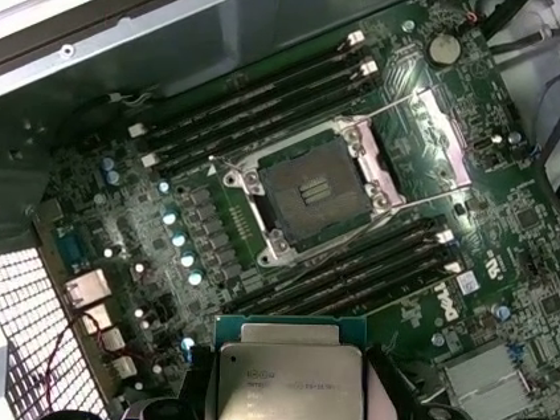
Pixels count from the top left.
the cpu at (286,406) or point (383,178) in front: the cpu at (286,406)
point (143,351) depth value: 331 mm
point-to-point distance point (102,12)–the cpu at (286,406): 145 mm
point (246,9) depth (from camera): 237 mm
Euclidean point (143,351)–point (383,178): 186 mm
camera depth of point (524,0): 351 mm
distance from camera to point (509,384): 343 mm
